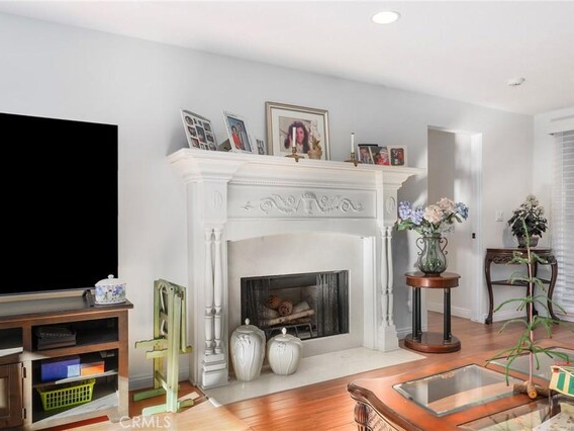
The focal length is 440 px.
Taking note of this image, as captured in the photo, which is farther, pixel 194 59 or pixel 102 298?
pixel 194 59

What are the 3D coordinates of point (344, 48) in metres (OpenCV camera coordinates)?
(0.40, -1.17, 3.05)

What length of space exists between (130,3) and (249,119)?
3.72ft

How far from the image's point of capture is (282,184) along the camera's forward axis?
127 inches

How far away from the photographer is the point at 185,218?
307cm

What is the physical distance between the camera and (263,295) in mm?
3406

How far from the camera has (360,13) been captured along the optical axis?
252cm

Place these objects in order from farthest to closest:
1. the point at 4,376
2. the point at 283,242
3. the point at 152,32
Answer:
the point at 283,242 > the point at 152,32 > the point at 4,376

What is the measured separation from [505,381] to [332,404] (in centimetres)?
112

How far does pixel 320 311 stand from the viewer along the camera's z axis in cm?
363

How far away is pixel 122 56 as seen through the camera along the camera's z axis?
2.90 metres

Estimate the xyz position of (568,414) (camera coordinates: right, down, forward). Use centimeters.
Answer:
(100, 70, 152)

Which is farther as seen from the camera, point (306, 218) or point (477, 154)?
point (477, 154)

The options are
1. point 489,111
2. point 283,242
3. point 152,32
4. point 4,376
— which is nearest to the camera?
point 4,376

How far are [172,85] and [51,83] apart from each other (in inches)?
28.9

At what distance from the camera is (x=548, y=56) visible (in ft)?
10.3

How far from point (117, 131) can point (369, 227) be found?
2068 millimetres

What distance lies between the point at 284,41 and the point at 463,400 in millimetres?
2393

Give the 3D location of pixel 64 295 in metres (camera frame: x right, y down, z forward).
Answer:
(-1.35, 0.49, 2.69)

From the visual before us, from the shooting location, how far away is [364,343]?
3.75 meters

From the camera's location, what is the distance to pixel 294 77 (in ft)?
11.5

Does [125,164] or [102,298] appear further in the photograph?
[125,164]

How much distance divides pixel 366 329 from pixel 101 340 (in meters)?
2.16
